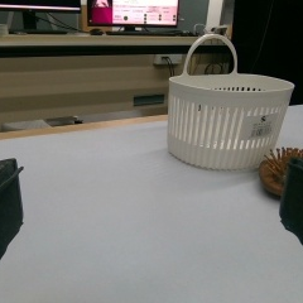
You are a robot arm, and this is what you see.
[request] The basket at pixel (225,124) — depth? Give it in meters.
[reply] 0.313m
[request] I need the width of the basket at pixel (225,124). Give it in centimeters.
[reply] 16.1cm
